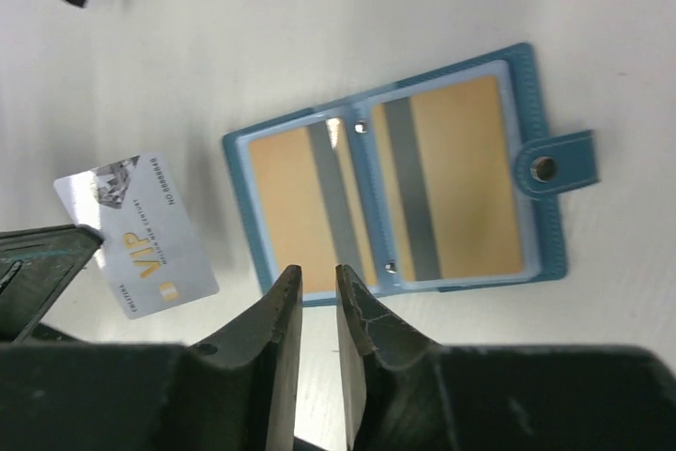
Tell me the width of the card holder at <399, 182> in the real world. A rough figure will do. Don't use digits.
Four inches
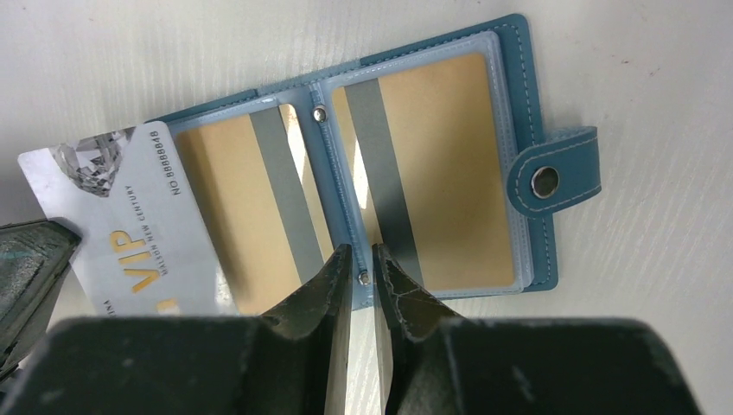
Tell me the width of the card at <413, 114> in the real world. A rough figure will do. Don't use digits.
Two inches
